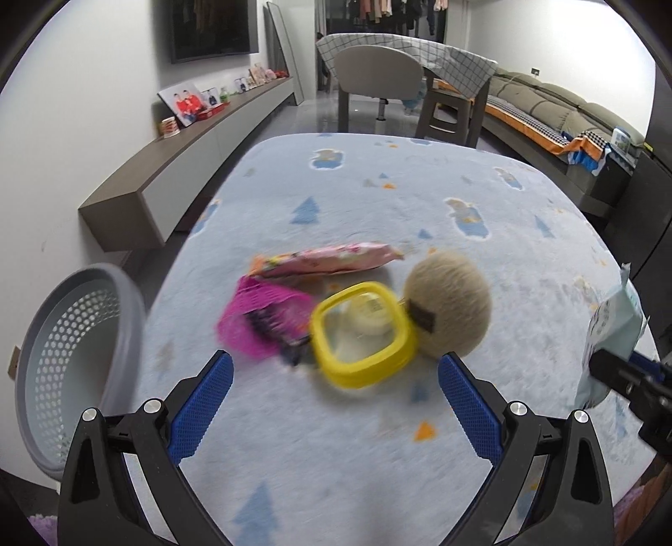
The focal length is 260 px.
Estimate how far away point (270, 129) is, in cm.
187.7
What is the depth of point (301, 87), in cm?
260.1
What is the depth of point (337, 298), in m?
0.18
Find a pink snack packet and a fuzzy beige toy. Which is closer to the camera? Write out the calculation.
Pink snack packet: pixel (360, 256), depth: about 20.9 cm
Fuzzy beige toy: pixel (446, 294), depth: about 13.8 cm
Depths: 13.8 < 20.9
Closer: fuzzy beige toy
